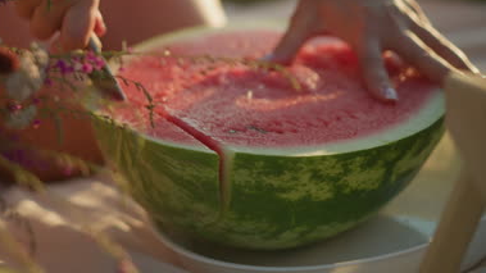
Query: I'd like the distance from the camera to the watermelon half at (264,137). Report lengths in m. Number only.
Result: 0.705
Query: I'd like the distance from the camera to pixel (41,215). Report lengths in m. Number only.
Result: 0.841
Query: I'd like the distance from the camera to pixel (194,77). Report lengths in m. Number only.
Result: 0.801
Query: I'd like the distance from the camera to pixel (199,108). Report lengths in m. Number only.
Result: 0.748
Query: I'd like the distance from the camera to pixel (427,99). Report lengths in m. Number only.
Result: 0.752
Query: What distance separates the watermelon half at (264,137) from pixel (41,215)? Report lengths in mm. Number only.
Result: 231
